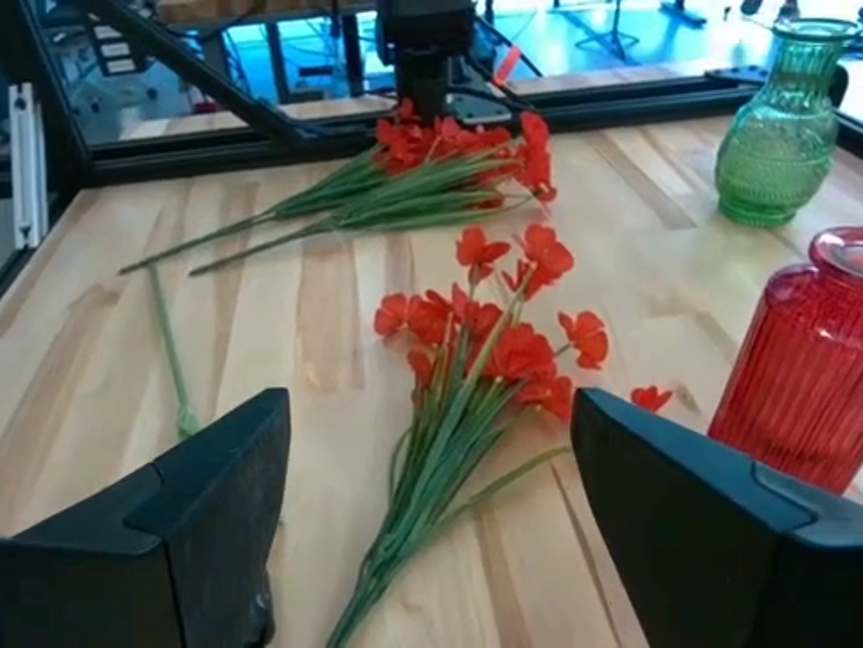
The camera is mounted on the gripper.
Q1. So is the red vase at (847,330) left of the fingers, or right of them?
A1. right

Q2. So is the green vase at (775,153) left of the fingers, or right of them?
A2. right

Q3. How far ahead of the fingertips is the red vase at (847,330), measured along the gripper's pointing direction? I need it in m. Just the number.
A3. 0.076

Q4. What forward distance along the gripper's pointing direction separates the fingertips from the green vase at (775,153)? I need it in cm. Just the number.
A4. 31.9

